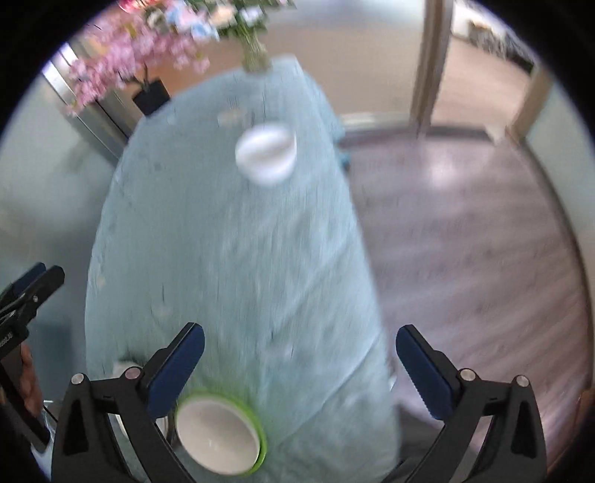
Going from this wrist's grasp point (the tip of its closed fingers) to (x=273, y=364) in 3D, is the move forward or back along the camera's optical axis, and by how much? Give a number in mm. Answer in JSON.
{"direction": "forward", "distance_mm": 136}

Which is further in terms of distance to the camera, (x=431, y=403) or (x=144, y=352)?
(x=144, y=352)

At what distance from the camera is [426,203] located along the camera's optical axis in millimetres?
835

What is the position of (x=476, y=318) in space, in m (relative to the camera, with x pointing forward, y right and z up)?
(0.647, 0.669, -0.235)

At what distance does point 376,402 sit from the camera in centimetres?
22.8

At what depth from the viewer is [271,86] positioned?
481 millimetres

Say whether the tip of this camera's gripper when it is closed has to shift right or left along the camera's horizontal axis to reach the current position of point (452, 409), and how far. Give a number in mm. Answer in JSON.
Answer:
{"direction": "right", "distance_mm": 48}

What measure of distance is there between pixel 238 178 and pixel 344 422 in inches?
16.14

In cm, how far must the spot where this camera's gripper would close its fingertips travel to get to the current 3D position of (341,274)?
17.3

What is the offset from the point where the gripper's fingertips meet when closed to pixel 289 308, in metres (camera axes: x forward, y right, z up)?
(0.158, -0.014, -0.030)

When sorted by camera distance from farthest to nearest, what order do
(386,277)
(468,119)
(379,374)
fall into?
(468,119)
(386,277)
(379,374)

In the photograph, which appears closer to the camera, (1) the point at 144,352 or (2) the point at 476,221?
(1) the point at 144,352

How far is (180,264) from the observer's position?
336 millimetres

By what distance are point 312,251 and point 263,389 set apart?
195mm

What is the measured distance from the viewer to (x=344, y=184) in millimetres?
345

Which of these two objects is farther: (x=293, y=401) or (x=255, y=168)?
(x=255, y=168)

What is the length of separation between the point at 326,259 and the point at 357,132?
2.950 feet

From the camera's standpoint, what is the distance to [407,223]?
814mm

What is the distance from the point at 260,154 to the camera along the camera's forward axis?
35.7 cm

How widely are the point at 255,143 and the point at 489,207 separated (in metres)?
1.073

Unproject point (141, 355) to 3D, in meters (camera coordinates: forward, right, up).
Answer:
(0.289, -0.264, -0.166)

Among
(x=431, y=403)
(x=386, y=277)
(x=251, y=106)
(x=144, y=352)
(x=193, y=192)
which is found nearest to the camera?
(x=431, y=403)

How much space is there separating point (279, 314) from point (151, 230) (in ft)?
0.991

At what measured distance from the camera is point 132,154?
49.0 centimetres

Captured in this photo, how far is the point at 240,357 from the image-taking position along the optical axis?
27.3 cm

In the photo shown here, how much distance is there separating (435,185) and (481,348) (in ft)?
2.360

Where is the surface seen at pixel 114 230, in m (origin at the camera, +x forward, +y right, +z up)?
(0.396, -0.425, 0.061)
